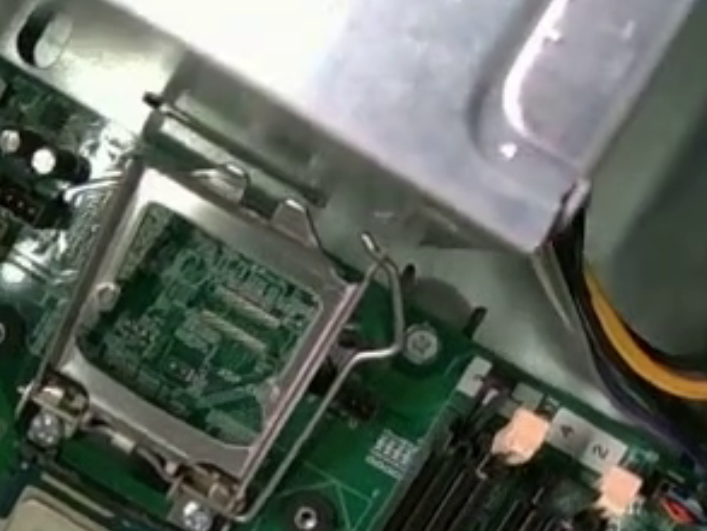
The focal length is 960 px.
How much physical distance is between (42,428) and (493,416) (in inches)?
3.62

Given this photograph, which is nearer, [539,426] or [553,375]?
[539,426]

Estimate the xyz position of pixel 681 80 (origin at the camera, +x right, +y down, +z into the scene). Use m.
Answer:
(0.070, -0.039, 0.205)

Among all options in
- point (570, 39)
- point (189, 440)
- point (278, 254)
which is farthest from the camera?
point (189, 440)

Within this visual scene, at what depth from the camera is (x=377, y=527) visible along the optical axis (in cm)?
19.6

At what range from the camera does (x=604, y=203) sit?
0.206 meters

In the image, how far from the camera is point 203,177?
18.3cm

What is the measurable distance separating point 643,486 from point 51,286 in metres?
0.127

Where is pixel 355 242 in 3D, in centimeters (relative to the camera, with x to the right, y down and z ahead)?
(0.0, -0.5, 20.2)

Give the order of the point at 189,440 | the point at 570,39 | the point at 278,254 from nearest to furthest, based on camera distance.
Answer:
1. the point at 570,39
2. the point at 278,254
3. the point at 189,440

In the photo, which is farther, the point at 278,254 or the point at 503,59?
the point at 278,254

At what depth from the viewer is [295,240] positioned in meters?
0.167

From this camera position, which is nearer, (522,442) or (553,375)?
(522,442)

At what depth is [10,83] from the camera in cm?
19.2

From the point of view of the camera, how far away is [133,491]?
0.644ft

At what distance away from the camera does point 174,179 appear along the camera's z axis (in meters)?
0.180

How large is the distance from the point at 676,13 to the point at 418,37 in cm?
1.4

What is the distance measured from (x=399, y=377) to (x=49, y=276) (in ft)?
0.246

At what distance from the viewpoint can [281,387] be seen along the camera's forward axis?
0.189m

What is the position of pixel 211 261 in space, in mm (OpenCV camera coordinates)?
(-29, -1, 195)

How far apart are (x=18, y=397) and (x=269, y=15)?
0.529ft

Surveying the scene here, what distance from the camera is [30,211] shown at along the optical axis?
0.609 feet

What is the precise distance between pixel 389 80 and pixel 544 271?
0.140 m
